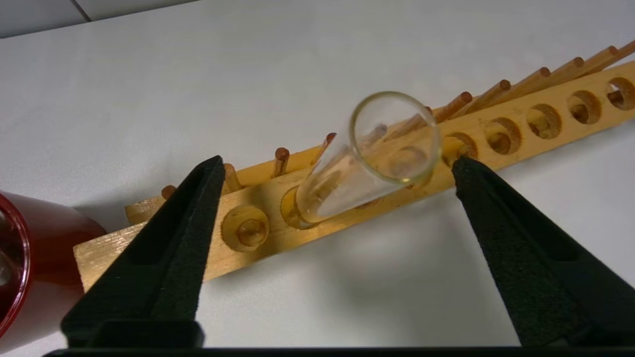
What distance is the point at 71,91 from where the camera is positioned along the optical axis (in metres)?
0.241

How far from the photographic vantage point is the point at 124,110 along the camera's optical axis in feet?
0.795

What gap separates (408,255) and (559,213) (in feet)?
0.465

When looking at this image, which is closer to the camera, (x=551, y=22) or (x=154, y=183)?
(x=154, y=183)

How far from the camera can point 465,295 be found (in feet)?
0.797

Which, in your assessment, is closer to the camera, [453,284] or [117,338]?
[117,338]

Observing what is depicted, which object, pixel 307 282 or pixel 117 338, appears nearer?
pixel 117 338

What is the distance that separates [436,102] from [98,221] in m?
0.280

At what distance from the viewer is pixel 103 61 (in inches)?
9.81

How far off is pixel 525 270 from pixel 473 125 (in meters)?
0.113

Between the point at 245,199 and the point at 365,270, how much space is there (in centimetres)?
12.8

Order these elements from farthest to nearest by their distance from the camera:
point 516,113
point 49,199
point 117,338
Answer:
1. point 49,199
2. point 516,113
3. point 117,338

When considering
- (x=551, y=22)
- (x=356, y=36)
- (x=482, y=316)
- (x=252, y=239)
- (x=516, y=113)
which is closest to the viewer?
(x=252, y=239)

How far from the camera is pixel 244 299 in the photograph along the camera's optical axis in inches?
8.80

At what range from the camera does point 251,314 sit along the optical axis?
0.222 metres

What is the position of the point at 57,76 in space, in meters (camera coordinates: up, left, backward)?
(0.076, 0.196, -0.242)

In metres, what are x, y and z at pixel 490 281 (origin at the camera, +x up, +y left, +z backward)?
(-0.082, -0.138, -0.249)

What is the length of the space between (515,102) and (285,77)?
0.547 feet

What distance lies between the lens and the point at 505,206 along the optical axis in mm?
91

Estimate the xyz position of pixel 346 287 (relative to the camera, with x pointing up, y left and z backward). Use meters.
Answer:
(-0.082, -0.024, -0.234)

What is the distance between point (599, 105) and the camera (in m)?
0.192

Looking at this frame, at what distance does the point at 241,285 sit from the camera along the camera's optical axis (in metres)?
0.225

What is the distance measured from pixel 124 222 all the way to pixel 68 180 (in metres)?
0.051
